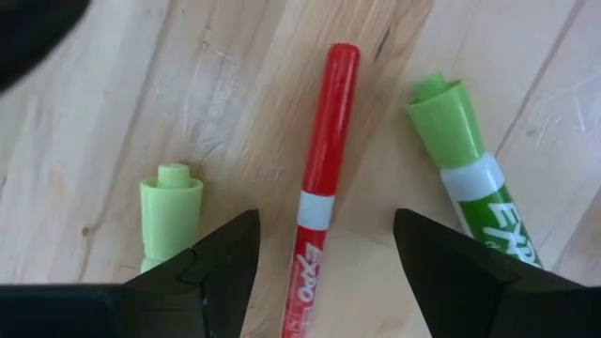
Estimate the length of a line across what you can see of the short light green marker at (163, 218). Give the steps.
Real span ≈ 1.7 cm
Edges: (141, 218), (199, 218)
Apparent span = 199 - 141 = 58 px
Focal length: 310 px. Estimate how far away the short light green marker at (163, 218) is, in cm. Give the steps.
Distance from the camera = focal length × real span / apparent span = 310 × 1.7 / 58 = 9.1 cm
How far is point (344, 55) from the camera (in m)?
0.090
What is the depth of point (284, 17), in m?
0.096
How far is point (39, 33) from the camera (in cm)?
9.3
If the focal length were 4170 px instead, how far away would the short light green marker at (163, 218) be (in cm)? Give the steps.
Distance from the camera = focal length × real span / apparent span = 4170 × 1.7 / 58 = 122.2 cm
